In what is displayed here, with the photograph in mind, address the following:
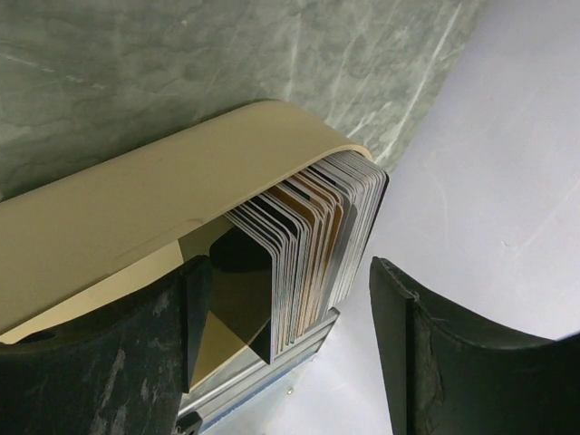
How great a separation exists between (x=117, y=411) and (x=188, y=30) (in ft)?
0.334

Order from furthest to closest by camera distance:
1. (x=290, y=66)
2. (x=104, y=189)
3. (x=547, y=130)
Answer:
(x=547, y=130)
(x=290, y=66)
(x=104, y=189)

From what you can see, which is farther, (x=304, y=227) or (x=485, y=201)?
(x=485, y=201)

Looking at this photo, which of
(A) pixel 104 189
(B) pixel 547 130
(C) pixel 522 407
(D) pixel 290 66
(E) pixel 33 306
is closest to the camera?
(C) pixel 522 407

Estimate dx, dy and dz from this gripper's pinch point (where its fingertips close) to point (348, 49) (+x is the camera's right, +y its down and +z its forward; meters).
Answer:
(0.026, -0.093, 0.025)

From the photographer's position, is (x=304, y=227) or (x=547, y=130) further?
(x=547, y=130)

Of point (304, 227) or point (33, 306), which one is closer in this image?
point (33, 306)

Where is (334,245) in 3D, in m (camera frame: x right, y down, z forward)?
(0.016, 0.010, 0.137)

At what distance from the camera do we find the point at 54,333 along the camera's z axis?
8.3 cm

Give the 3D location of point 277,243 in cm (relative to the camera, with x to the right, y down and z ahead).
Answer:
(-0.3, 0.8, 11.5)

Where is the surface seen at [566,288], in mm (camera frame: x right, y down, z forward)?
(214, 55, 294)

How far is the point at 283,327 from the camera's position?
149 millimetres

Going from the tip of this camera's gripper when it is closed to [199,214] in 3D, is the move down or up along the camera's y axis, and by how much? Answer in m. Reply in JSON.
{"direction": "up", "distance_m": 0.019}

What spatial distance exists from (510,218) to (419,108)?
12.8 centimetres

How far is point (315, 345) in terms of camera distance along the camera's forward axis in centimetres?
47.3

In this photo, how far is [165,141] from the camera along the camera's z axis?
127mm

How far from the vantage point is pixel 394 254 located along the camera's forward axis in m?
0.391

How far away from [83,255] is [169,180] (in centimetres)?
3.1

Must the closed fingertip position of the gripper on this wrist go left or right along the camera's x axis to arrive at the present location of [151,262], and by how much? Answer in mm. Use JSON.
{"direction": "left", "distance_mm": 55}

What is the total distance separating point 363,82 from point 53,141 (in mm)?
145

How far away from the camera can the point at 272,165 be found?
0.402 ft

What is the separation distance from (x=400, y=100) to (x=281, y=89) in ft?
0.355

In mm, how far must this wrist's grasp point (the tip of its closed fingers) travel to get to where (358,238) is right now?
28

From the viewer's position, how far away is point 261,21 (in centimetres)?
13.3

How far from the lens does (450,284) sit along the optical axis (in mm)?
357

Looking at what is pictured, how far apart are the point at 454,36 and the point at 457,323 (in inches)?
8.64

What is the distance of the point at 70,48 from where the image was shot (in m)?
0.099
